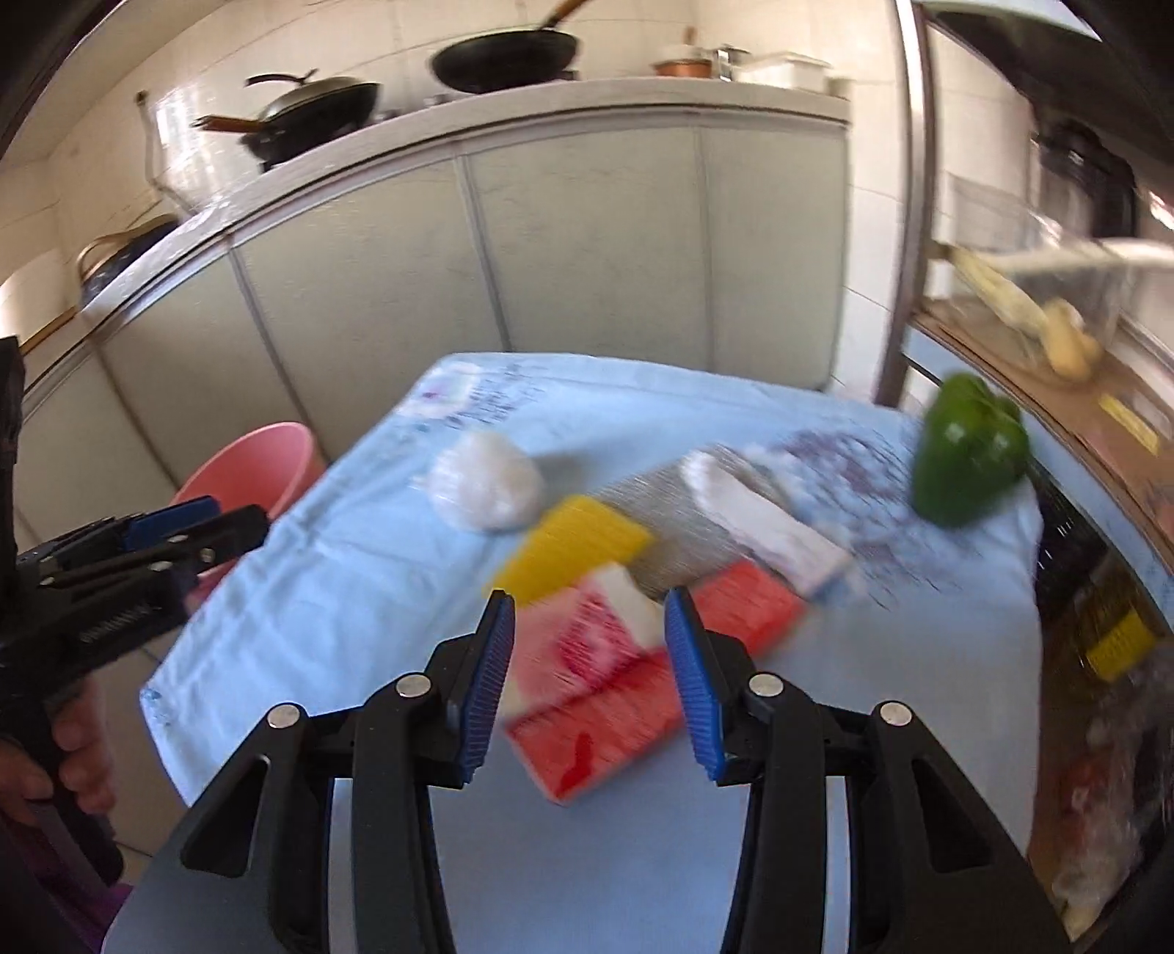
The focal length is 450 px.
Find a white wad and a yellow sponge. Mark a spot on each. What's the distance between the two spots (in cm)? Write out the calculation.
White wad: pixel (483, 481), depth ≈ 24.3 cm
Yellow sponge: pixel (573, 543), depth ≈ 22.7 cm
Offset in the image plane ≈ 5.8 cm
Depth offset = 24.3 - 22.7 = 1.6 cm
Total distance = sqrt(offset in the image plane^2 + depth offset^2) = sqrt(5.8^2 + 1.6^2) = 6.0 cm
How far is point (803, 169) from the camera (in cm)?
65.6
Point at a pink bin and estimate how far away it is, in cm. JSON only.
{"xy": [249, 461], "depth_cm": 42.1}
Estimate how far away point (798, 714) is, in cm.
6.6
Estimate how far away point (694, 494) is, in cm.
25.7
